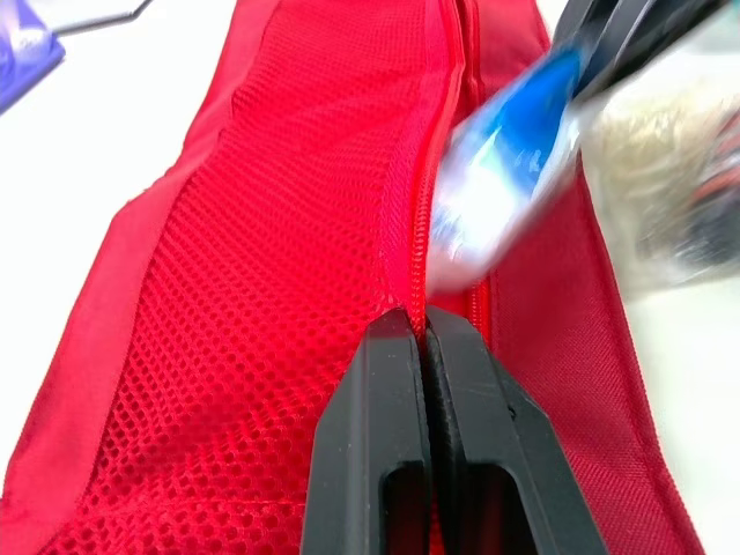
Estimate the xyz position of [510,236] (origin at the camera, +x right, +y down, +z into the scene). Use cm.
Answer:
(3.9, -1.2, 12.8)

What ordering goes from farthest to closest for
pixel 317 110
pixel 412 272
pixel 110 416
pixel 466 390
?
pixel 317 110
pixel 110 416
pixel 412 272
pixel 466 390

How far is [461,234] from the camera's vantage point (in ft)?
0.396

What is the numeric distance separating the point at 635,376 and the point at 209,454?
11.4 centimetres

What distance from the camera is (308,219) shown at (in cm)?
15.1

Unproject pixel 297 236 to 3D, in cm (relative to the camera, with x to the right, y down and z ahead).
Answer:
(-2.4, -1.4, 14.9)

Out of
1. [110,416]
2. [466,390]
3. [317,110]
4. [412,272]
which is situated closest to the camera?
[466,390]

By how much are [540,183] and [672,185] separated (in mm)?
52

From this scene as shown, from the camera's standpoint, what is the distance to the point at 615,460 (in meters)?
0.109

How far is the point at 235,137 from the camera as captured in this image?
0.616 feet

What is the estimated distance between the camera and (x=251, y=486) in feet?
0.342

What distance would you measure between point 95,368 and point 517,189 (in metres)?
0.144

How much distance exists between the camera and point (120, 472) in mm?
121

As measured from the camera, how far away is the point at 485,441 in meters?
0.059

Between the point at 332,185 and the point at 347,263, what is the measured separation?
38 mm

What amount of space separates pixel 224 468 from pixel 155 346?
0.171 ft

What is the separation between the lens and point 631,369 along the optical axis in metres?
0.122

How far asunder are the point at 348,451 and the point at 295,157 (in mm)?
136

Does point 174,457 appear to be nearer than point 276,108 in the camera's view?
Yes

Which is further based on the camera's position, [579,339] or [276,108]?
[276,108]

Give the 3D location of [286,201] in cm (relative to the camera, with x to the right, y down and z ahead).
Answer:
(-3.0, -2.7, 16.0)

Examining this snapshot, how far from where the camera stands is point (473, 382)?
0.217 ft

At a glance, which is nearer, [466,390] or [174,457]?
[466,390]
